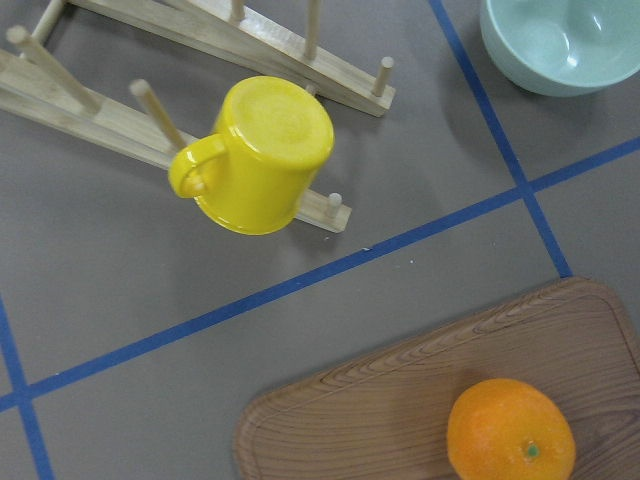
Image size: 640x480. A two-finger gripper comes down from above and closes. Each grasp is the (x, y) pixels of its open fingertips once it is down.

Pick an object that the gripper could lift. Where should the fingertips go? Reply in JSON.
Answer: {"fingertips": [[205, 113], [318, 201]]}

